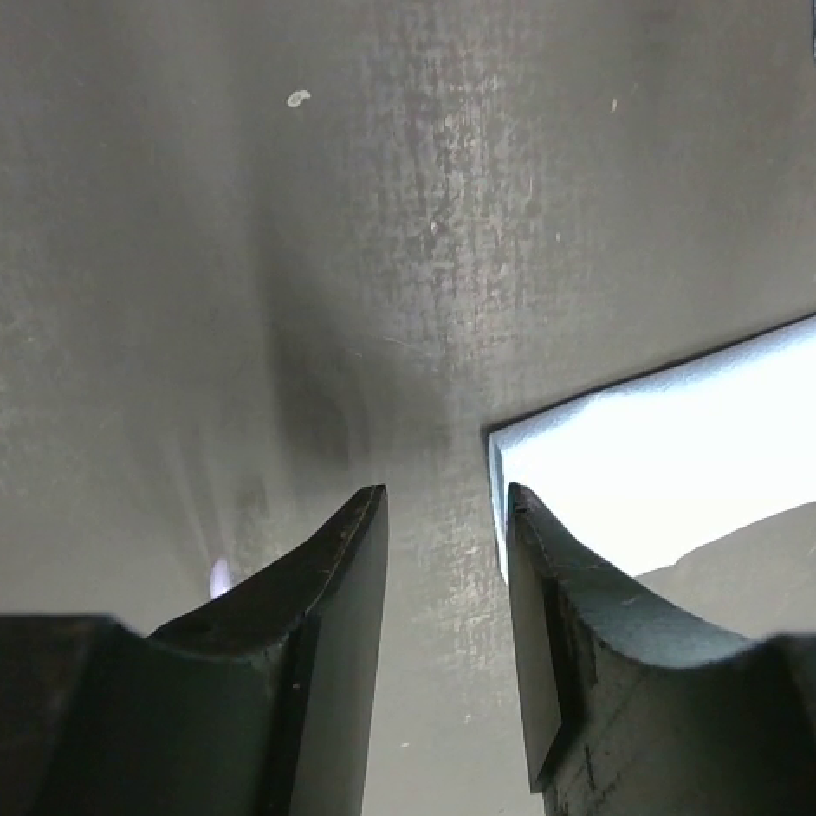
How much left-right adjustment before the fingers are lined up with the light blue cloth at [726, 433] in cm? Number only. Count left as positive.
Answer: -8.1
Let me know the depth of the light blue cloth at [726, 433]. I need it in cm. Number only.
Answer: 19.5
